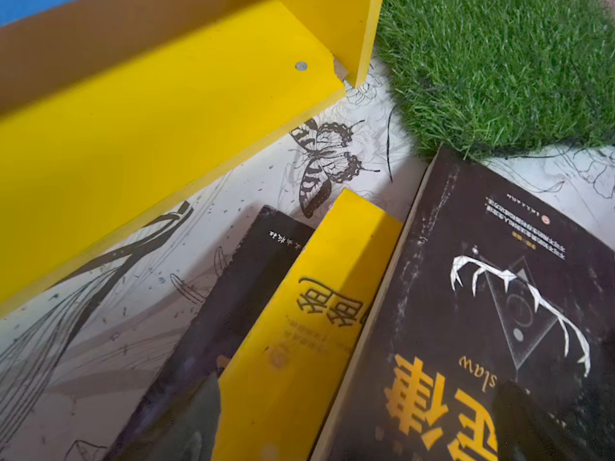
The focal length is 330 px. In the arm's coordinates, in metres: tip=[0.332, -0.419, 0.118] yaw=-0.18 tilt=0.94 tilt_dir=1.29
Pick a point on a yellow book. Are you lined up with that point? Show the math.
Yellow book: pixel (280, 379)
Going straight down, the gripper lands at: (336, 398)
Offset right in the picture ≈ -0.022 m
Offset up in the picture ≈ 0.006 m
Picture right, in the arm's axes = (cos(yaw), sin(yaw)) = (cos(-0.18), sin(-0.18)) = (0.984, -0.179)
Picture up, in the arm's axes = (-sin(yaw), cos(yaw)) = (0.179, 0.984)
Move = offset right × picture right + offset up × picture up = -0.022 × (0.984, -0.179) + 0.006 × (0.179, 0.984) = (-0.021, 0.010) m
Target = tip + move = (0.332, -0.419) + (-0.021, 0.010) = (0.311, -0.409) m
Distance to move = √((-0.021)² + 0.010²) = 0.023 m
Lined up (within 0.02 m)? 0.023 ≥ 0.02, so no
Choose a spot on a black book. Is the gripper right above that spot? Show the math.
Black book: pixel (497, 304)
Going straight down, the gripper lands at: (336, 398)
Offset right in the picture ≈ 0.087 m
Offset up in the picture ≈ 0.040 m
Picture right, in the arm's axes = (cos(yaw), sin(yaw)) = (cos(-0.18), sin(-0.18)) = (0.984, -0.179)
Picture up, in the arm's axes = (-sin(yaw), cos(yaw)) = (0.179, 0.984)
Move = offset right × picture right + offset up × picture up = 0.087 × (0.984, -0.179) + 0.040 × (0.179, 0.984) = (0.093, 0.024) m
Target = tip + move = (0.332, -0.419) + (0.093, 0.024) = (0.425, -0.395) m
Distance to move = √(0.093² + 0.024²) = 0.096 m
Lined up (within 0.02 m)? 0.096 ≥ 0.02, so no
